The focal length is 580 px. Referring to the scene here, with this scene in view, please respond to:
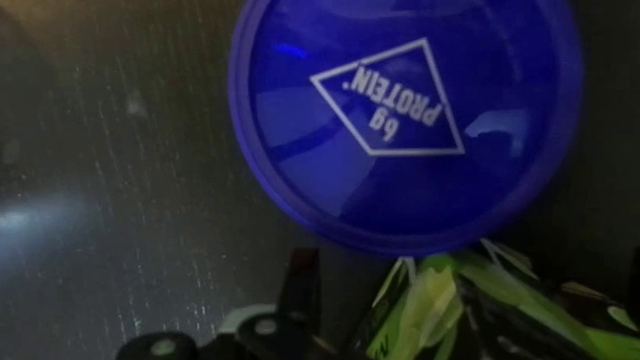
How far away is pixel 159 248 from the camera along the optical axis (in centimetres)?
22.8

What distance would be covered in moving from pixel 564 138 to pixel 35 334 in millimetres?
215

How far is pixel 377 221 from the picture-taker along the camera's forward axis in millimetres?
149

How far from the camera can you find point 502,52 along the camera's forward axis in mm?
138

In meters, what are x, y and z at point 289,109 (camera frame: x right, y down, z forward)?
(-0.007, -0.018, 0.146)

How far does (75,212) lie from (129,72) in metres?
0.06

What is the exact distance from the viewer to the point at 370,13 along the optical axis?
0.458ft

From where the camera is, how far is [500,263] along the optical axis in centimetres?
17.5

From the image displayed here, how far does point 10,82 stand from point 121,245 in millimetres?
70

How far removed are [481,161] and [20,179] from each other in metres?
0.17

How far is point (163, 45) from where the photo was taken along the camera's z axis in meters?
0.21

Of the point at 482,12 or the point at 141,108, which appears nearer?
the point at 482,12

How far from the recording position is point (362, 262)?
220 millimetres

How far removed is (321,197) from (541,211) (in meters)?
0.10

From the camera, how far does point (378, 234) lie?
149 millimetres

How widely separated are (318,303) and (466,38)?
74mm

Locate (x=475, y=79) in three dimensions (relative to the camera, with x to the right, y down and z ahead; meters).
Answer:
(0.038, -0.025, 0.140)

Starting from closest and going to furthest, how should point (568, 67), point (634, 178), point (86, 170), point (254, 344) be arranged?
point (254, 344), point (568, 67), point (634, 178), point (86, 170)

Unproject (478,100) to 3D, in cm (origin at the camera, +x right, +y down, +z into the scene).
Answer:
(3.9, -2.0, 14.1)

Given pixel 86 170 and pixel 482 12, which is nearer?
pixel 482 12

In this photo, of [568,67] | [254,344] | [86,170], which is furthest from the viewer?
[86,170]

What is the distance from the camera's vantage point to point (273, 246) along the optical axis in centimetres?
22.3

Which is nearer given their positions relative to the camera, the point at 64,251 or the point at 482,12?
the point at 482,12
